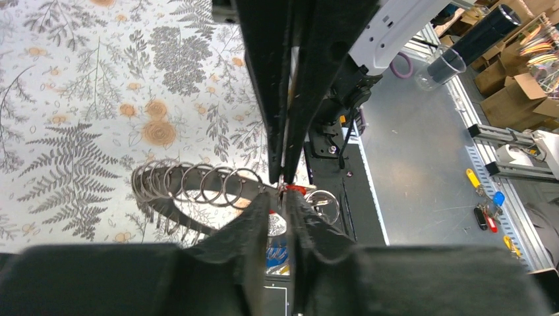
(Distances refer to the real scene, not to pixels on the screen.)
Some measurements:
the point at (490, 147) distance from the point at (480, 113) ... 225cm.
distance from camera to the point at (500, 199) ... 65cm.
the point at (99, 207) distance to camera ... 34cm.
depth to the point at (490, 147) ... 75cm.
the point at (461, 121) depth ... 75cm.
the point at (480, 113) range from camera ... 257cm.
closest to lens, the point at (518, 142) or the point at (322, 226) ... The point at (322, 226).
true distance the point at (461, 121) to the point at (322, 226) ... 82cm.
